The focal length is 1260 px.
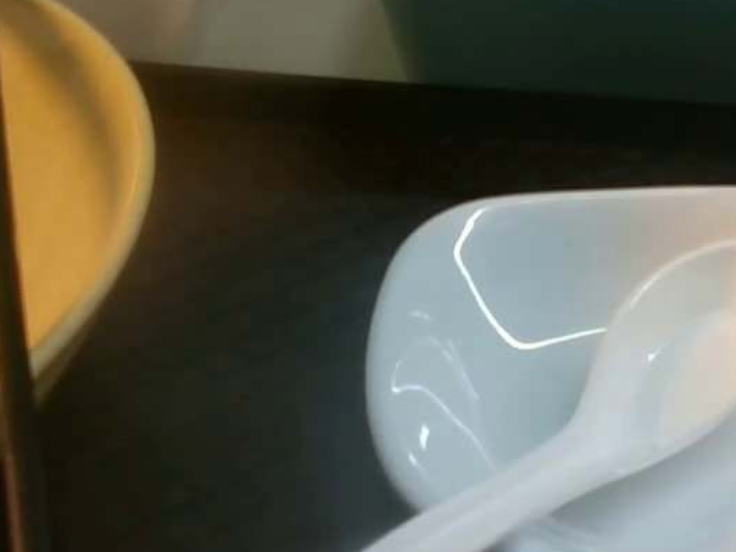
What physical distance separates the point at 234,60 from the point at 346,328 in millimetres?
147

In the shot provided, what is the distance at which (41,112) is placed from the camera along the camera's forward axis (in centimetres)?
29.5

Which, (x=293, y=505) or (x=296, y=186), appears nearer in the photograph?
(x=293, y=505)

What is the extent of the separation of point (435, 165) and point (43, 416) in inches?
5.39

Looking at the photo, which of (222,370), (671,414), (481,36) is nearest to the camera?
(671,414)

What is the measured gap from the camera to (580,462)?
25.9 centimetres

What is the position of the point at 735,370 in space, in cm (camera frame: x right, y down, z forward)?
(8.2, 2.1, 27.7)

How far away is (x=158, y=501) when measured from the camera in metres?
0.30

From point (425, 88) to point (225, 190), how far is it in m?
0.07

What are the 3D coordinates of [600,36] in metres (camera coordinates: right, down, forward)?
(0.071, -0.074, 0.386)

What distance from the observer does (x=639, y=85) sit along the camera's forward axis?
402mm

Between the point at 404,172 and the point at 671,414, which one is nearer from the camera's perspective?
the point at 671,414

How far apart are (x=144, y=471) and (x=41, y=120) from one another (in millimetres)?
83

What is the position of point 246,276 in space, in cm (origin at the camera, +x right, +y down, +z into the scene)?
(-3.3, 0.0, 35.8)

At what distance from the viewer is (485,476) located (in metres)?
0.28

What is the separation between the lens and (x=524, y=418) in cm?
29.3

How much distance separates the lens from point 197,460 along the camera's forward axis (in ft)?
1.01

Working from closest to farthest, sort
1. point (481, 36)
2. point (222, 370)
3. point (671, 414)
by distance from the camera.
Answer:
point (671, 414) → point (222, 370) → point (481, 36)

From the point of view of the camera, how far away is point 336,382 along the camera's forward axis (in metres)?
0.32

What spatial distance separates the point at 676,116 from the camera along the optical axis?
390 millimetres

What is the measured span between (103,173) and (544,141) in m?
0.17

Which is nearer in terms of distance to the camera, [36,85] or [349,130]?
[36,85]

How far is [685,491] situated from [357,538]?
74 mm
